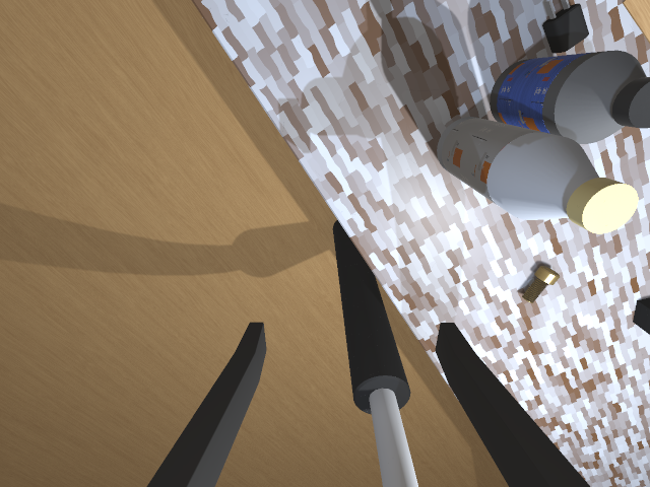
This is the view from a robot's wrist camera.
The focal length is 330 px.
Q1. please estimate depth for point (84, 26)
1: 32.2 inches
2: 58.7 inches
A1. 1

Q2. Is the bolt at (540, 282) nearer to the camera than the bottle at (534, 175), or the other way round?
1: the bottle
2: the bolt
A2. 1

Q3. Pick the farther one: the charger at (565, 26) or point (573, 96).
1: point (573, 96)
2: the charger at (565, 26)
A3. 2

